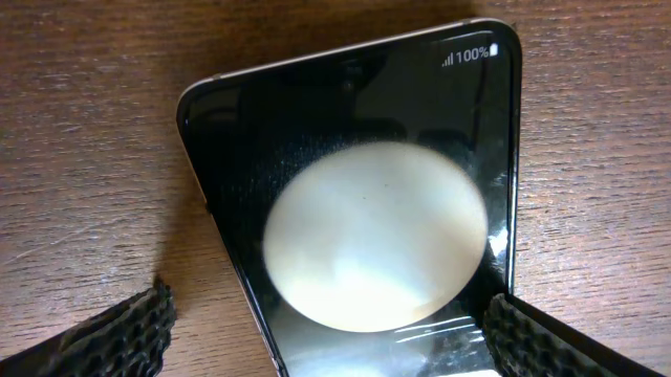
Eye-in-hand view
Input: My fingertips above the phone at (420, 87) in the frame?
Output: nope
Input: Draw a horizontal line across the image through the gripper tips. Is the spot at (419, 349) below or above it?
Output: below
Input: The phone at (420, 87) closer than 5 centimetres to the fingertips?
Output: nope
